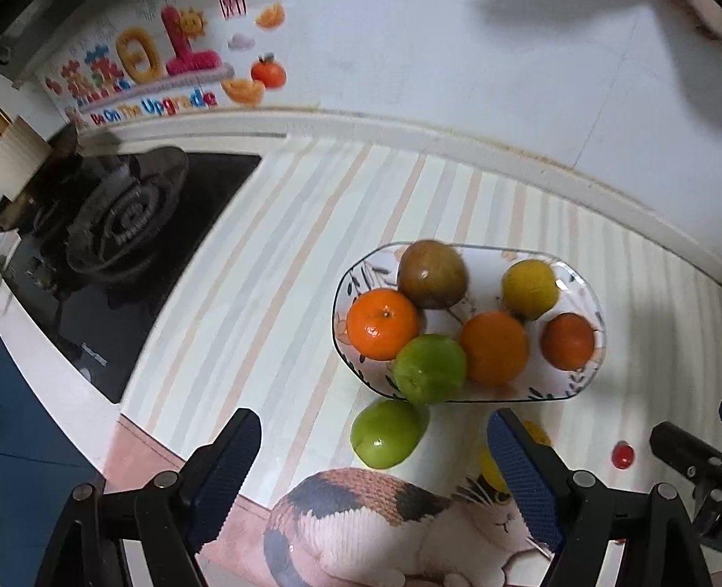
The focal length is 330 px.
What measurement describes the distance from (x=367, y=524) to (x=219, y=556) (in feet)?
0.510

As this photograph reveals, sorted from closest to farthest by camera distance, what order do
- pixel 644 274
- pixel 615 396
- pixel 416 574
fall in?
pixel 416 574 → pixel 615 396 → pixel 644 274

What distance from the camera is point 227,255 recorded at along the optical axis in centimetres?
37.6

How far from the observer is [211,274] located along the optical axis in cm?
36.6

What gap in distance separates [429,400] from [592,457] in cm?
19.9

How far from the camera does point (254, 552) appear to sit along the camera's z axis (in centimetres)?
22.3

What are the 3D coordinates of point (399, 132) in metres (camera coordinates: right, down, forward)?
(0.051, -0.225, 0.414)

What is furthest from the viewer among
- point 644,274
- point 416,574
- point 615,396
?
point 644,274

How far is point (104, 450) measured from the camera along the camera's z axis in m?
0.272

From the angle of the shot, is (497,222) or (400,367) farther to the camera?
(497,222)

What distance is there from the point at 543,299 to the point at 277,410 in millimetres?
268

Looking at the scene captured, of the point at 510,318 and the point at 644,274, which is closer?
the point at 510,318

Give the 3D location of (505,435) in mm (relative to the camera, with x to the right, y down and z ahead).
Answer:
(48, 46, 94)

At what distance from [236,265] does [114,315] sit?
0.195 meters

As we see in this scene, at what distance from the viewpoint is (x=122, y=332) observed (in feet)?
1.107

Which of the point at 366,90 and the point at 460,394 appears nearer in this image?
the point at 460,394

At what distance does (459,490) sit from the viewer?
0.241 meters

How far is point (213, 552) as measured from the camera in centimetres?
22.2

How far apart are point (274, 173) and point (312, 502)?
41.3 centimetres

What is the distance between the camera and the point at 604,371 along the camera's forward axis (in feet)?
0.902

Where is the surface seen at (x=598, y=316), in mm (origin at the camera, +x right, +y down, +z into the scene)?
(246, 19, 276)

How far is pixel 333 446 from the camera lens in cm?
27.0

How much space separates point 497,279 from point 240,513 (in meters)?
0.350
